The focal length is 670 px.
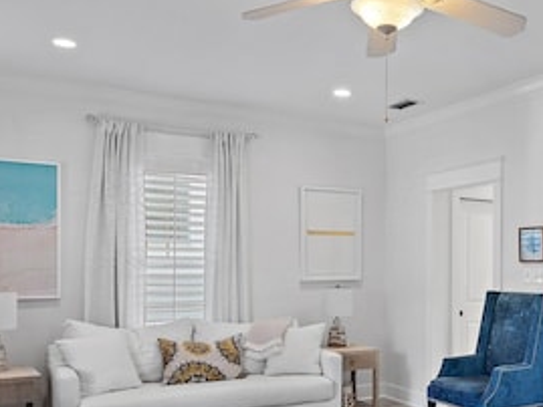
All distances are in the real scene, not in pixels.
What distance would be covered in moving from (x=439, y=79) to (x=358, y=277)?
7.37ft

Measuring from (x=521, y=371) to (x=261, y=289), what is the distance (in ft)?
8.38

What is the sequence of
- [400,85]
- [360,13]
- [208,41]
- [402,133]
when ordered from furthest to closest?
1. [402,133]
2. [400,85]
3. [208,41]
4. [360,13]

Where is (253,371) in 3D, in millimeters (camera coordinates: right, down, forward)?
(-126, 1289, 5120)

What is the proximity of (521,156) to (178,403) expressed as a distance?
3.03 m

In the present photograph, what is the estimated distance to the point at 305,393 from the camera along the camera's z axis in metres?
4.86

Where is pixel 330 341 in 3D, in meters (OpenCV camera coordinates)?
(0.53, 1.24, 5.92)

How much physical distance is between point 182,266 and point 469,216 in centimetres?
265

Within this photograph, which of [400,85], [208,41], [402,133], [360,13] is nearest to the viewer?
[360,13]

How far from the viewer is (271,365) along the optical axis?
16.7 ft

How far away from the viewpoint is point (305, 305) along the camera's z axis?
6.16 meters

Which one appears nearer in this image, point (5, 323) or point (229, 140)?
point (5, 323)

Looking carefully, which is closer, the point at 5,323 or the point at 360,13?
the point at 360,13

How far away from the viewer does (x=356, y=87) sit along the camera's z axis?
522cm

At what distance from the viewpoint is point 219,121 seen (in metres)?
6.00

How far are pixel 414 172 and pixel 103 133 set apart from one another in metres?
2.65

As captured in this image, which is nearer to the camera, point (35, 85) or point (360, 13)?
point (360, 13)

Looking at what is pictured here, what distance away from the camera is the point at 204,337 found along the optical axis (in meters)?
5.28

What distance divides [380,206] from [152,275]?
228 centimetres

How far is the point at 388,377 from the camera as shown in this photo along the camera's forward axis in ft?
20.8

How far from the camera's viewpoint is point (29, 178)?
5410 mm

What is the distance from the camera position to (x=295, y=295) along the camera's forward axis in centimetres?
614

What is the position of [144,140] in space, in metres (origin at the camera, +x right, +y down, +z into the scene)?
(-0.98, -0.49, 5.74)
